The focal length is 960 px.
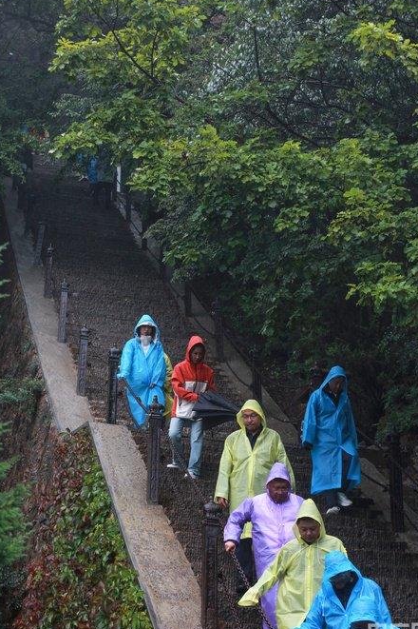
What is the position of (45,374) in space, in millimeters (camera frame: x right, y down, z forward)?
(-2271, 829, 13358)

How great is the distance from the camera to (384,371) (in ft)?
44.2

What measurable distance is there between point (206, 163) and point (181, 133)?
1.83 meters

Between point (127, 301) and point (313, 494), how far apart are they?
28.8ft

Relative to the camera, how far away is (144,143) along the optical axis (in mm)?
12177

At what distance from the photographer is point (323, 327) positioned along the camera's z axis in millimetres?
12771

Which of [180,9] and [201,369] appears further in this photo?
[180,9]

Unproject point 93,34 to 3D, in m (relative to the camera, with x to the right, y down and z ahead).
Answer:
(-1.52, -3.69, 12.70)

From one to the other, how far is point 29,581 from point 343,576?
469cm

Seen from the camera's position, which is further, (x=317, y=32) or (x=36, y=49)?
(x=36, y=49)

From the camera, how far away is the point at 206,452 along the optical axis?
11.2 metres

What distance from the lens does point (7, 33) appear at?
2410 cm

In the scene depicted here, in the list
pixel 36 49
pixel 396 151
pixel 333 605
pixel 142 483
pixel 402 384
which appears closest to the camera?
pixel 333 605

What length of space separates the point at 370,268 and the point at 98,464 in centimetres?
325

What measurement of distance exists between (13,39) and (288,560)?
1883 centimetres

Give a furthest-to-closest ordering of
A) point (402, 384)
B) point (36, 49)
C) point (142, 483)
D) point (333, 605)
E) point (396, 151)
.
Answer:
1. point (36, 49)
2. point (402, 384)
3. point (396, 151)
4. point (142, 483)
5. point (333, 605)

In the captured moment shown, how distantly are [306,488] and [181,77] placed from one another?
7802mm

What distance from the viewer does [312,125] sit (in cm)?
1313

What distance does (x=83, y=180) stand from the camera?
2712 cm

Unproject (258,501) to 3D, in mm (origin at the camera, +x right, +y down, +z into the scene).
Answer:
(373, 1392, 7199)

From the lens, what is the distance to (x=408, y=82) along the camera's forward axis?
12.1m

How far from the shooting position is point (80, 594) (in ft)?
27.3

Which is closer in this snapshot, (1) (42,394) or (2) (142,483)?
(2) (142,483)
